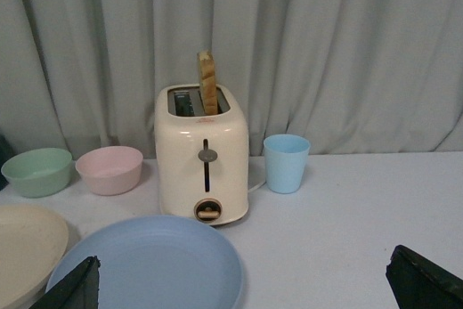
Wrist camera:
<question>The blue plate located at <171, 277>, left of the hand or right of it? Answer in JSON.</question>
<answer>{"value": "left"}</answer>
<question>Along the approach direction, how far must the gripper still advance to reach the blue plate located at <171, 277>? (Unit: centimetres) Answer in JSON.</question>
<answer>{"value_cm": 25.1}</answer>
